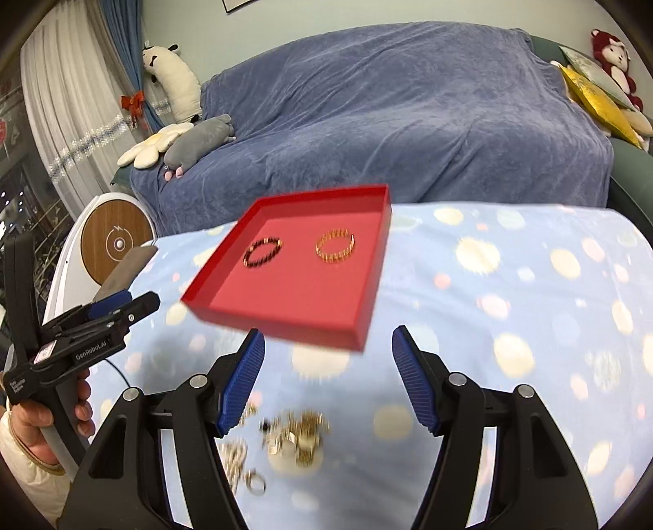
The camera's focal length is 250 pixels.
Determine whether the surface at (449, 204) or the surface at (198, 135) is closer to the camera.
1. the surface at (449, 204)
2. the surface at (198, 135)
1
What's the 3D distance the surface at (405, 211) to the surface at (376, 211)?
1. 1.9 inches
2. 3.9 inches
1
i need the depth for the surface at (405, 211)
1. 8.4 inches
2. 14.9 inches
2
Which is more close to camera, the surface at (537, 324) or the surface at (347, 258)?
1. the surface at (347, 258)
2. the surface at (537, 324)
2
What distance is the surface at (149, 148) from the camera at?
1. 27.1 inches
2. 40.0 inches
2
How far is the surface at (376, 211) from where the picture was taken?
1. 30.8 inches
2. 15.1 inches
2
